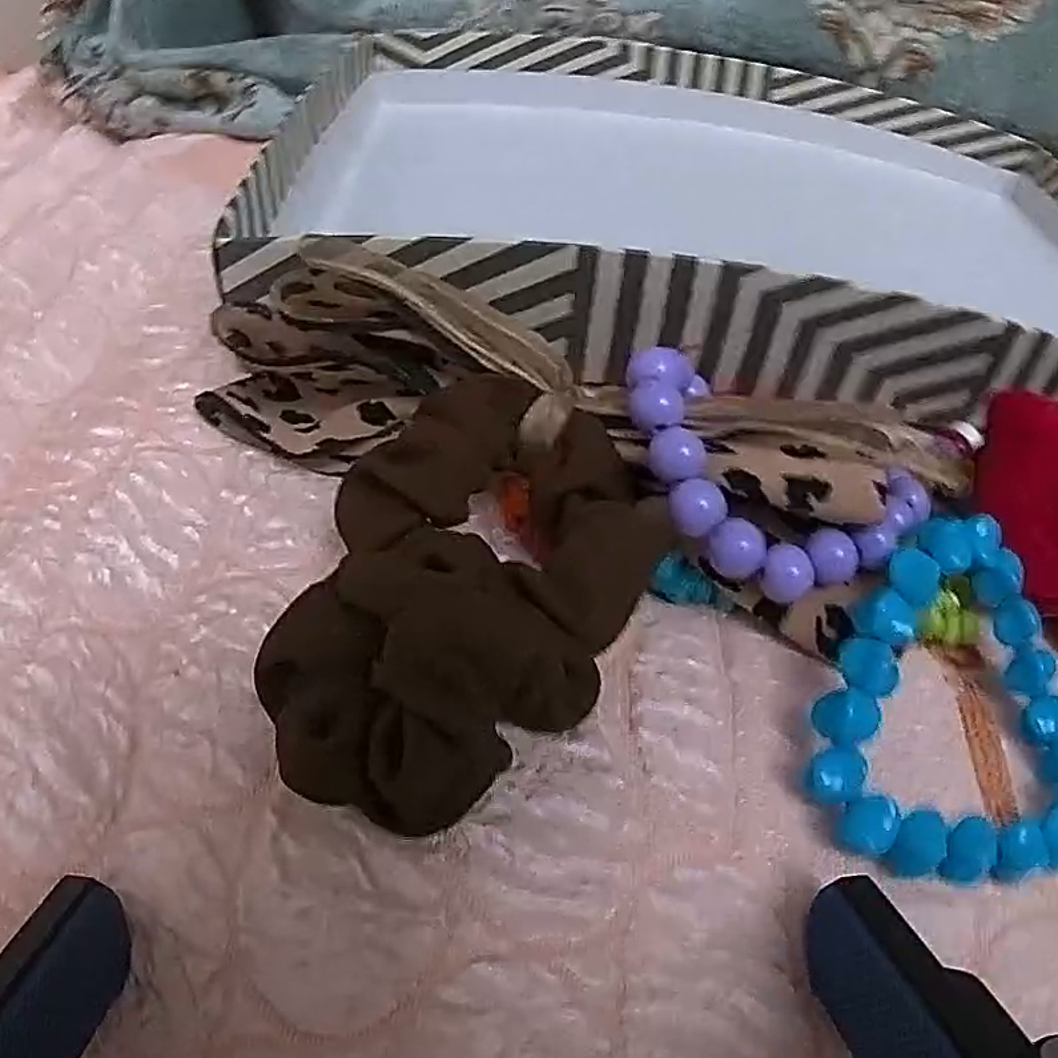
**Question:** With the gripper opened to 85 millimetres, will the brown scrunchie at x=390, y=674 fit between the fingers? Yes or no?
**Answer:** Yes.

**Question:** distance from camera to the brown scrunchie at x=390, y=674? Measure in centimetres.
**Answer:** 10.2 centimetres.

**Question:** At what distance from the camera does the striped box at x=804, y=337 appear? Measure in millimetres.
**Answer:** 160 millimetres.

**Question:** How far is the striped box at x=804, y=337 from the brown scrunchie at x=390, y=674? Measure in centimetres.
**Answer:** 12.5 centimetres.

